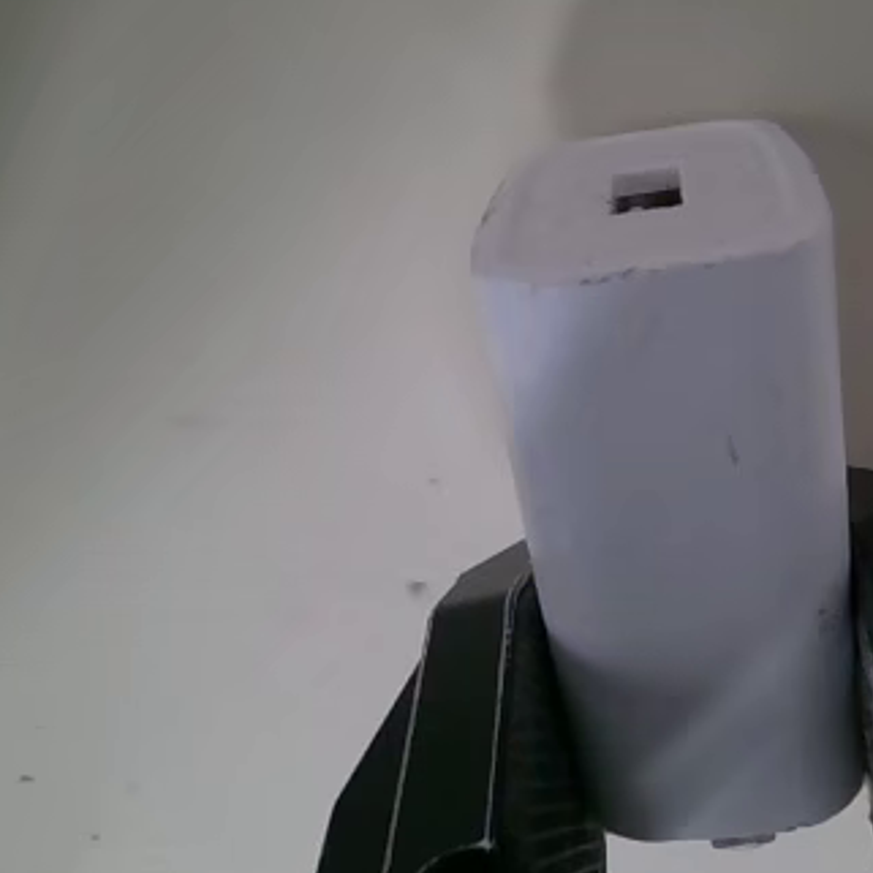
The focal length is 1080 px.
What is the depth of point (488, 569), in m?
0.083
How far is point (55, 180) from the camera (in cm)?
10.3
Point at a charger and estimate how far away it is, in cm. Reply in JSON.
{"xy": [681, 482], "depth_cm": 6.9}
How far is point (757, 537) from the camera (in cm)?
7.0
